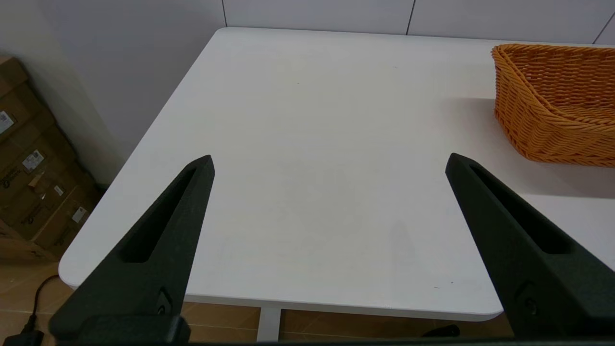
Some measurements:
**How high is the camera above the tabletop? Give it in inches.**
10.9 in

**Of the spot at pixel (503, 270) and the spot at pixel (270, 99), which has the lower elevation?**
the spot at pixel (270, 99)

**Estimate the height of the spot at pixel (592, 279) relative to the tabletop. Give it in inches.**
8.4 in

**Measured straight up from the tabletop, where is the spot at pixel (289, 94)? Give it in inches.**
0.0 in

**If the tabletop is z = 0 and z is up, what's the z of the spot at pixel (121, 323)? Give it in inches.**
8.4 in

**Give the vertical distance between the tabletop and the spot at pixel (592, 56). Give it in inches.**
3.4 in

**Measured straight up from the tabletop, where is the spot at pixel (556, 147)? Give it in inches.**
1.3 in

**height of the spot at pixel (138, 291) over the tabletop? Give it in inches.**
8.3 in

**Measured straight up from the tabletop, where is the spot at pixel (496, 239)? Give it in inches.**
7.9 in

